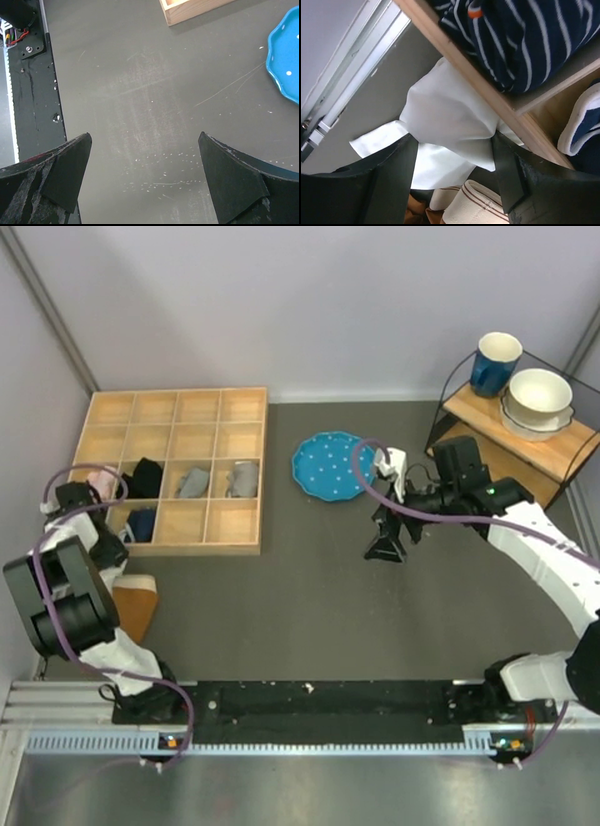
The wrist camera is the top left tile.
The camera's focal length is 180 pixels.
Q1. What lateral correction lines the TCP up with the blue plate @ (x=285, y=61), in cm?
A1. 22.4 cm right

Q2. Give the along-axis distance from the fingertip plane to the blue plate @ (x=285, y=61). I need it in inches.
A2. About 6.8 in

